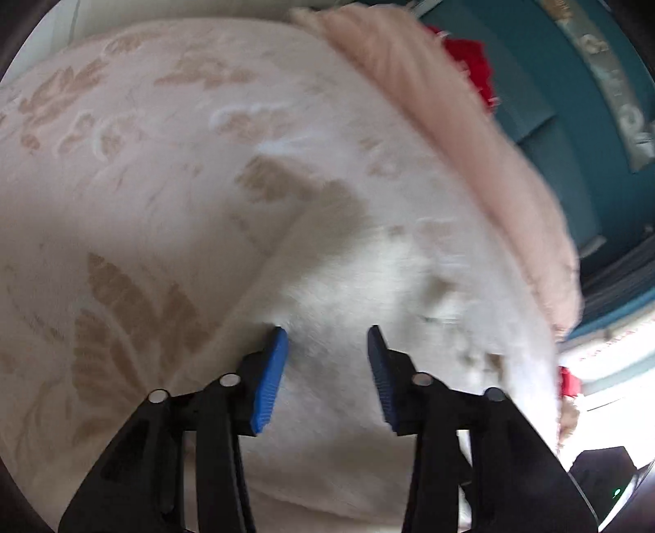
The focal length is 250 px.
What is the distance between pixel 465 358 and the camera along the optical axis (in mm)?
251

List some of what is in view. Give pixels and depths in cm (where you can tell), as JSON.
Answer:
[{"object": "rolled pink duvet", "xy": [470, 143], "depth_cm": 48.9}, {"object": "pink bedspread", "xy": [143, 184], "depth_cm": 11.8}, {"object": "cream knit sweater", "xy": [368, 279]}]

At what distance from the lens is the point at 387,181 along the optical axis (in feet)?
0.93

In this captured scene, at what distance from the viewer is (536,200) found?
22.55 inches

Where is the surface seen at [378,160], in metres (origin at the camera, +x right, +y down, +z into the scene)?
(0.065, -0.136, 0.293)

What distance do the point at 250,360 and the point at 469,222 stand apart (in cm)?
47.1

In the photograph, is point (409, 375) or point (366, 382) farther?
point (366, 382)

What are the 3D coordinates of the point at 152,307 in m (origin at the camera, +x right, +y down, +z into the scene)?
(-0.088, 0.019, 0.104)

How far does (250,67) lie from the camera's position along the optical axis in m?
0.22

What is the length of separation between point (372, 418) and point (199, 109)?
274 mm

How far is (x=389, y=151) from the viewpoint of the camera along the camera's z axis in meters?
0.33

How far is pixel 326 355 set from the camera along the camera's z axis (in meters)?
0.15

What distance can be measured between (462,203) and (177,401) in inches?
21.14

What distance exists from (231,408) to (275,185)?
0.16 m

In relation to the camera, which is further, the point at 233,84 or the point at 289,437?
the point at 233,84

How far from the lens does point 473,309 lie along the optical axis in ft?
1.01

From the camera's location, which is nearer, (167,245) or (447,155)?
(167,245)

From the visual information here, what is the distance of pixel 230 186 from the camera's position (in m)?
0.16
